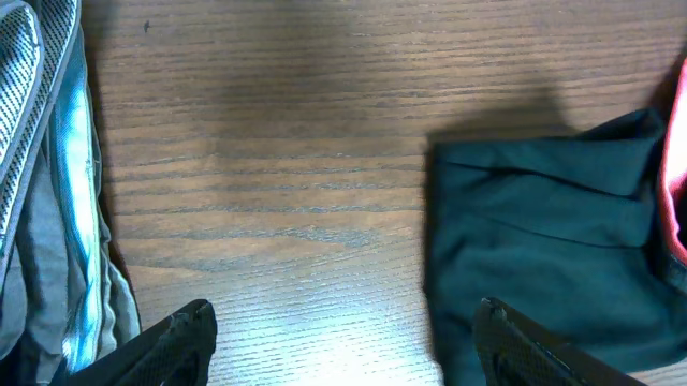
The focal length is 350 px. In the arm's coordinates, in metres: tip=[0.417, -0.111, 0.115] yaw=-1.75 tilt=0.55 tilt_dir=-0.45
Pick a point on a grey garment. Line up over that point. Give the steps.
Grey garment: at (39, 240)
Spot straight below the gripper: (312, 261)
Error right in the picture ≈ -0.133 m
Error up in the picture ≈ 0.015 m
Picture right, in the arm's axes = (cos(yaw), sin(yaw)) = (cos(-1.75), sin(-1.75)) = (-0.178, -0.984)
Picture up, in the arm's axes = (-sin(yaw), cos(yaw)) = (0.984, -0.178)
Move = error right × picture right + error up × picture up = -0.133 × (-0.178, -0.984) + 0.015 × (0.984, -0.178) = (0.038, 0.128) m
New position = tip + move = (0.417, -0.111) + (0.038, 0.128) = (0.455, 0.017) m
Distance to move = √(0.038² + 0.128²) = 0.134 m
Already lined up (within 0.02 m)? 0.134 ≥ 0.02, so no
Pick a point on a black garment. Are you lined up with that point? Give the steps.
Black garment: at (542, 234)
Spot straight below the gripper: (312, 261)
Error right in the picture ≈ 0.153 m
Error up in the picture ≈ 0.017 m
Picture right, in the arm's axes = (cos(yaw), sin(yaw)) = (cos(-1.75), sin(-1.75)) = (-0.178, -0.984)
Picture up, in the arm's axes = (-sin(yaw), cos(yaw)) = (0.984, -0.178)
Move = error right × picture right + error up × picture up = 0.153 × (-0.178, -0.984) + 0.017 × (0.984, -0.178) = (-0.011, -0.154) m
New position = tip + move = (0.417, -0.111) + (-0.011, -0.154) = (0.406, -0.265) m
Distance to move = √((-0.011)² + (-0.154)²) = 0.154 m
Lined up (within 0.02 m)? 0.154 ≥ 0.02, so no
